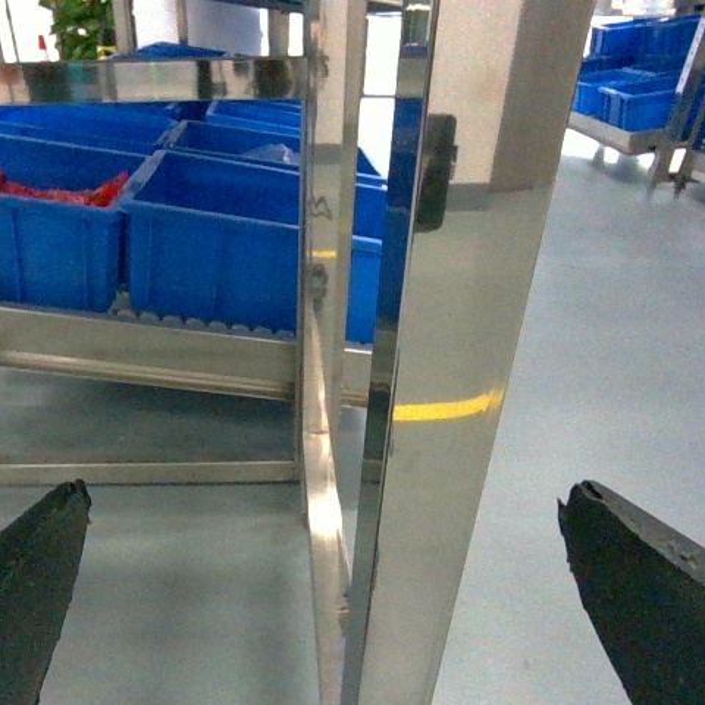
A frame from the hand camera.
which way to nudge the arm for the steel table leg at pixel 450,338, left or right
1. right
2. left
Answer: 1.
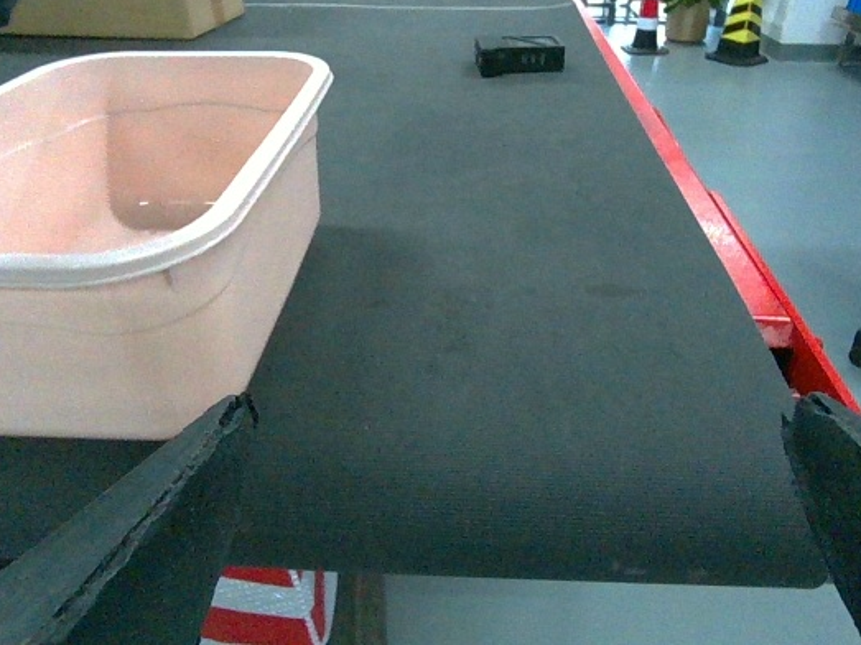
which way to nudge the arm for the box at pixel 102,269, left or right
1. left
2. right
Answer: 1.
